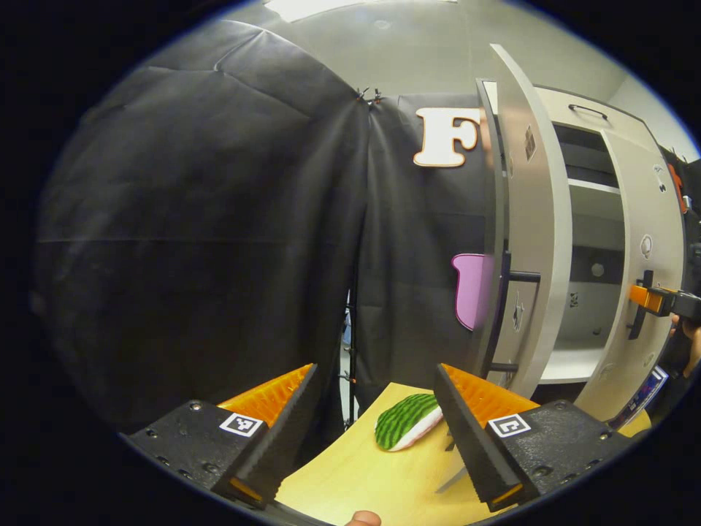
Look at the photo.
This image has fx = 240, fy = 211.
Could you work out the distance between the watermelon-patterned coaster near (407, 421) and the point at (369, 226)?
Answer: 25.6 in
I need to know: is the watermelon-patterned coaster near (407, 421) over 10 in from the camera? (Y/N)
Answer: Y
Please give distance of the point at (456, 112) from the point at (229, 145).
Answer: 29.0 in
